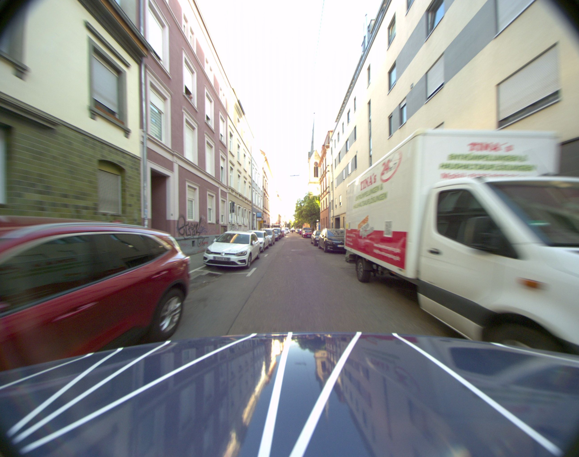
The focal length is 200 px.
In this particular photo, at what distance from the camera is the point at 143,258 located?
2.60m

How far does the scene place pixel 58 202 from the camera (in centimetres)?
492

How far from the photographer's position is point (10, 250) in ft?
4.94

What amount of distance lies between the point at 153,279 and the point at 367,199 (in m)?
4.84

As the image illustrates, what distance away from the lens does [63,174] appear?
5043 mm

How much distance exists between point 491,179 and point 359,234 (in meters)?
3.09

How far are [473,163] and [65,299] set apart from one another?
16.6 ft

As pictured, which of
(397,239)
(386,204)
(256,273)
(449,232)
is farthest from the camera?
(256,273)

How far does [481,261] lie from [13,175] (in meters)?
7.98

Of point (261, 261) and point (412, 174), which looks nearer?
point (412, 174)

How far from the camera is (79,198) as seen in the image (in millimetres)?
5419

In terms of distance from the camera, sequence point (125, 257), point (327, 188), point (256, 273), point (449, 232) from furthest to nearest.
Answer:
point (327, 188) → point (256, 273) → point (449, 232) → point (125, 257)

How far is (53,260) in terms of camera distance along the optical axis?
1.64 meters

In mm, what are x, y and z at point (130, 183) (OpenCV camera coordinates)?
(-5609, -1666, 7106)

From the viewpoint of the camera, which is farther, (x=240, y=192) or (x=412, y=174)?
(x=240, y=192)

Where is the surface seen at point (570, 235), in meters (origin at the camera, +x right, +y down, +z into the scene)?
(3.80, 0.07, 2.76)

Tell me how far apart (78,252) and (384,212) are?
461 cm

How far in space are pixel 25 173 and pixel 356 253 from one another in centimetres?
797

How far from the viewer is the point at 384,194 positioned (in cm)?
424

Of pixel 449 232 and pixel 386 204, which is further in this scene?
pixel 386 204

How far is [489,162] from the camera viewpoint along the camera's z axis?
10.0ft

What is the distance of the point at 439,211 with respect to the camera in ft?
9.47

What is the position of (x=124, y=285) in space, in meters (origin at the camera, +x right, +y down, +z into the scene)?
(-1.82, 0.60, 2.24)
